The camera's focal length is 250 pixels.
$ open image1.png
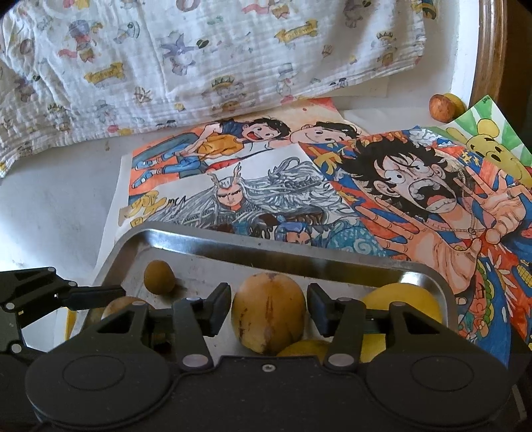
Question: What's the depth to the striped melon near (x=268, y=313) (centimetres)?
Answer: Approximately 13.2 centimeters

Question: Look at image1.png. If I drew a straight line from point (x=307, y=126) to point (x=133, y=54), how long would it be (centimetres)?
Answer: Approximately 31.5 centimeters

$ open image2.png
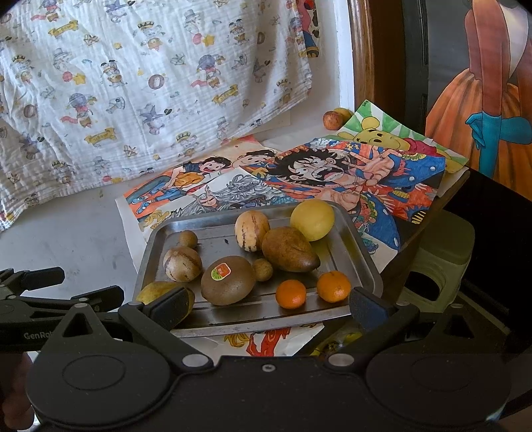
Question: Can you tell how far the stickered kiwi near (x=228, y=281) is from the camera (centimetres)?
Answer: Approximately 25.5 centimeters

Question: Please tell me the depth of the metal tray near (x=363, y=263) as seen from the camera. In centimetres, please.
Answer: Approximately 28.9 centimeters

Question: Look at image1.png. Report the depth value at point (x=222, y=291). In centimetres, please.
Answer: Approximately 12.8 centimeters

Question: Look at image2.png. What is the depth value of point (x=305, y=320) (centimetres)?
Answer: Approximately 24.2 centimeters

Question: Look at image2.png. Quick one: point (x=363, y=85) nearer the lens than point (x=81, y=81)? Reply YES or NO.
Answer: NO

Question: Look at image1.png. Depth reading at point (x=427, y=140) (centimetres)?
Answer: Approximately 34.7 centimeters

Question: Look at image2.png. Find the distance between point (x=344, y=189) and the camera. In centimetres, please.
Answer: Approximately 44.4 centimeters

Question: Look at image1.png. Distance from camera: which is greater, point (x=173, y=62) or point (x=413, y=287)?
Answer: Point (x=173, y=62)

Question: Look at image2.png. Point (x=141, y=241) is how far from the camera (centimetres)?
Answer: Approximately 38.6 centimeters

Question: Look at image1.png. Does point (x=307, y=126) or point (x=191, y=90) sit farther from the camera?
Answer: Point (x=307, y=126)

